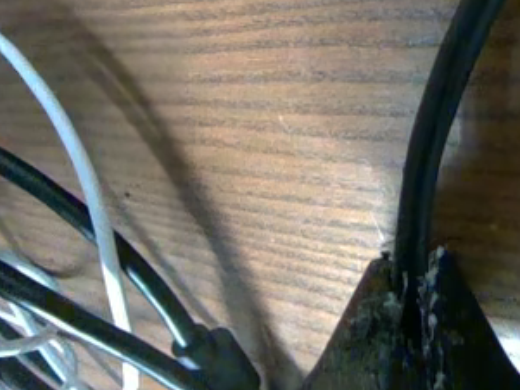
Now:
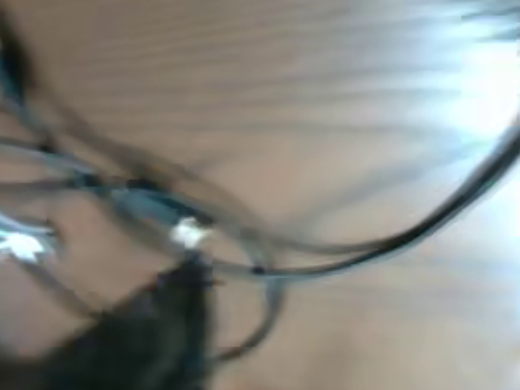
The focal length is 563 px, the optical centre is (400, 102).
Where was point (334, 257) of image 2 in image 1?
out of view
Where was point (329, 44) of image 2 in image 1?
out of view
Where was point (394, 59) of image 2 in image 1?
out of view
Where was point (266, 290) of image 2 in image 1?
out of view
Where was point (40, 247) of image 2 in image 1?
out of view
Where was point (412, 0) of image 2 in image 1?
out of view
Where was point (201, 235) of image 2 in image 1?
out of view
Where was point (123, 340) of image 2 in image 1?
on the gripper
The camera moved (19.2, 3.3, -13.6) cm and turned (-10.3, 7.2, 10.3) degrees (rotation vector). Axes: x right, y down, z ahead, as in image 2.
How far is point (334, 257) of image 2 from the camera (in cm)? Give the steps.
Match in image 1: out of view, so can't triangulate
Depth by eye ~ 23.8 cm
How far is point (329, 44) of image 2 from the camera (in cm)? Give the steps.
Match in image 1: out of view, so can't triangulate
Depth by eye ~ 17.5 cm
